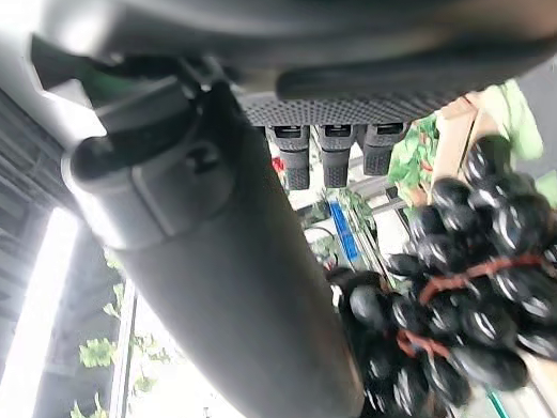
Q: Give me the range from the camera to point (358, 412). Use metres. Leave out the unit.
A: 0.091
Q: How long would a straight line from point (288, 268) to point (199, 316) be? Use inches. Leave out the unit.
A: 0.8
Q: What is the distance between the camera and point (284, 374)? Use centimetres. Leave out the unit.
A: 7.3
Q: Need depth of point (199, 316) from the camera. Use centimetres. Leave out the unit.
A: 6.2
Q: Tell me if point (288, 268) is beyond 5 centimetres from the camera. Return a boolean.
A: true
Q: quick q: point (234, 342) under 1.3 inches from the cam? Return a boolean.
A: false
